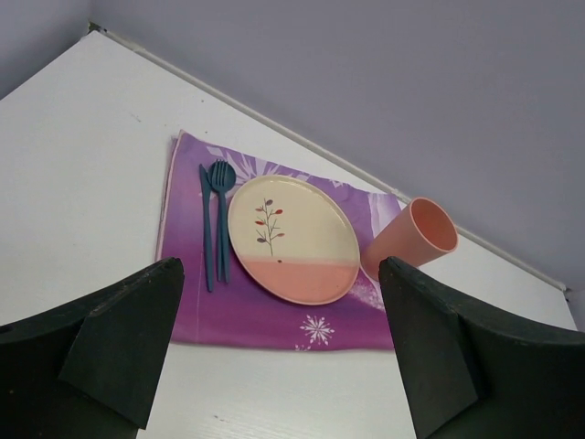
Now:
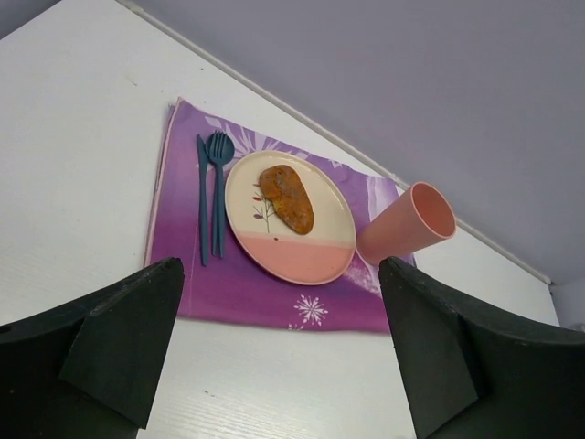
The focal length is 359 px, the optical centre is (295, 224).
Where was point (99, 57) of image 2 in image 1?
[105, 97]
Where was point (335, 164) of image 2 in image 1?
[335, 183]
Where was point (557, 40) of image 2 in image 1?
[544, 52]
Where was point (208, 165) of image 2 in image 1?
[211, 193]
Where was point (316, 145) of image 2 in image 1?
[317, 167]
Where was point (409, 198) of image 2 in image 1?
[409, 214]
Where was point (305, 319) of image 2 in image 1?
[312, 339]
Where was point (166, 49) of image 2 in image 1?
[168, 85]
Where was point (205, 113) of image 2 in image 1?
[206, 143]
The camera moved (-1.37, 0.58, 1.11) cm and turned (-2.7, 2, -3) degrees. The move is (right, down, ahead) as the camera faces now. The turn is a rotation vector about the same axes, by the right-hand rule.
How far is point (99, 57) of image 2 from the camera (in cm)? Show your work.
In image 1: (105, 97)
Lens distortion: small
With the camera's turn undone = (105, 97) rotated by (2.7, -2, 3) degrees = (93, 64)
Shift in y = 64 − 57 = 7 px, too small to triangulate
Depth by eye ≈ 46.0 cm
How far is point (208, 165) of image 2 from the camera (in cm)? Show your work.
In image 1: (211, 193)
Lens distortion: small
With the camera's turn undone = (211, 193) rotated by (2.7, -2, 3) degrees = (199, 171)
Shift in x = 199 − 208 = -9 px, too small to triangulate
Depth by eye ≈ 46.4 cm
